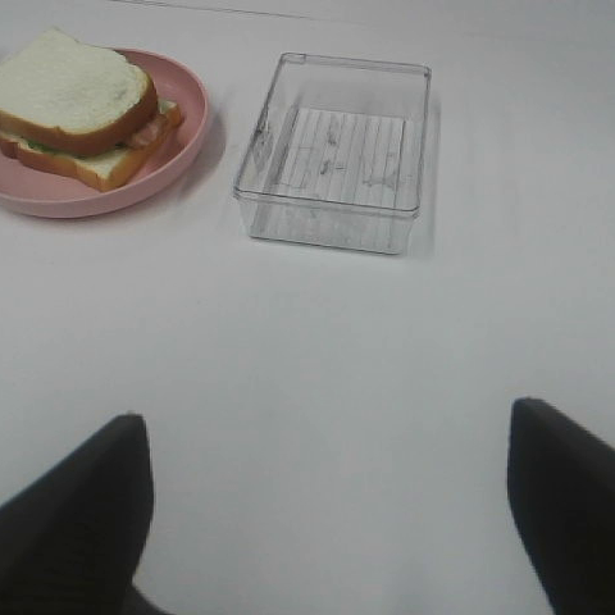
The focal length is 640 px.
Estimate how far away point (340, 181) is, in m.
0.528
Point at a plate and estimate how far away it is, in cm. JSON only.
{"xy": [28, 191], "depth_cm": 50.9}
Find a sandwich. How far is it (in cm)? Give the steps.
Location: (77, 112)
Edge pixels: (21, 160), (123, 58)
Size in pixels = √((123 - 21)² + (160 - 58)²) = 144 px
True size ≈ 11.8 cm
Distance = focal length × true size / size in pixels = 640 × 11.8 / 144 = 52.4 cm
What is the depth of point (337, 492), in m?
0.357
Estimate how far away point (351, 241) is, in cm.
47.0
